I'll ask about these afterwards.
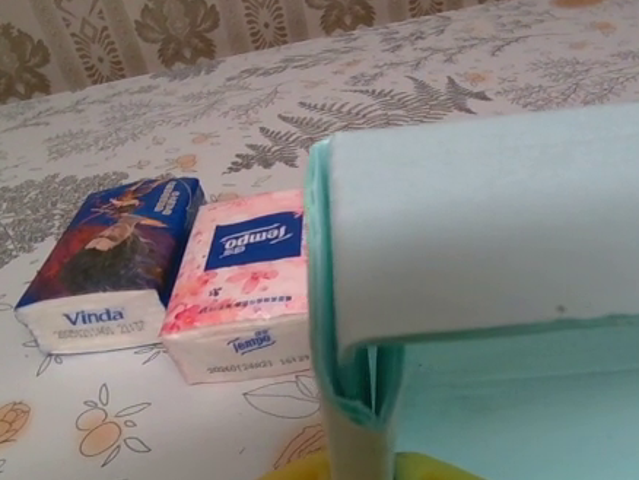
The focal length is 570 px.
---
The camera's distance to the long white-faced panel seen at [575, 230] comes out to 2.2 in.
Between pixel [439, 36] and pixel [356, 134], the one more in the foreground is pixel [356, 134].
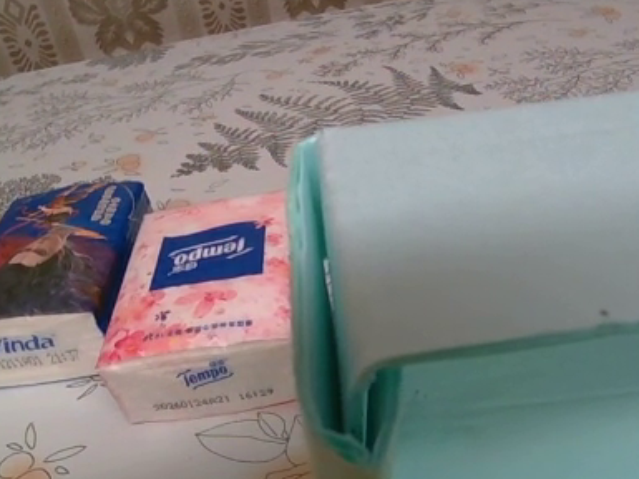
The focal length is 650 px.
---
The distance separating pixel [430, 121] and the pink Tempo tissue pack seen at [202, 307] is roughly 4.5 in.
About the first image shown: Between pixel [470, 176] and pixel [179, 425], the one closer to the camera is pixel [470, 176].
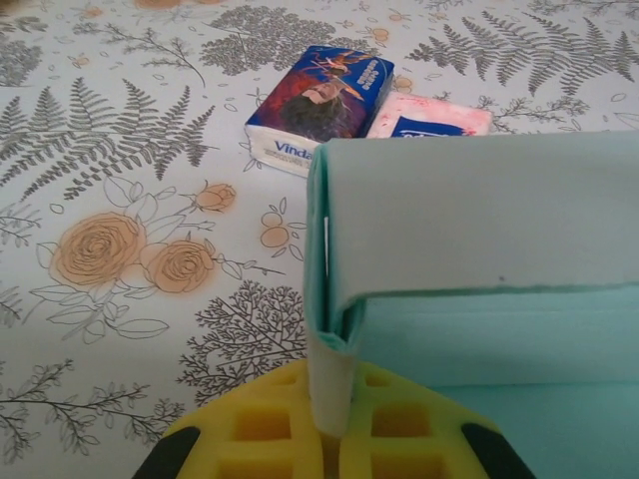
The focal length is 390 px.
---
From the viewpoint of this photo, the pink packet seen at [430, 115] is 7.1 in away.
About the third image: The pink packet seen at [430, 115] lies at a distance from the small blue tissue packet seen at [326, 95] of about 2.0 in.
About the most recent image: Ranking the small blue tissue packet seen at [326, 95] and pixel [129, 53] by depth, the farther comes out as pixel [129, 53].
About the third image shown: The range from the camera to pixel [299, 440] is 2.3 in.
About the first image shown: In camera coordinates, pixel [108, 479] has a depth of 6.5 in.
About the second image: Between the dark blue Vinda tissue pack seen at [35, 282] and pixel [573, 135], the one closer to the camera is pixel [573, 135].
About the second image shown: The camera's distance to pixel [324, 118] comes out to 13.0 in.
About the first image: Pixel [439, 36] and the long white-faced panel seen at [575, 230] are 16.0 in apart.
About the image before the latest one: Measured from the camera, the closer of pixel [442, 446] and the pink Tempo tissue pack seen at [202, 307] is pixel [442, 446].
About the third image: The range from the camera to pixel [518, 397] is 5.0 in.
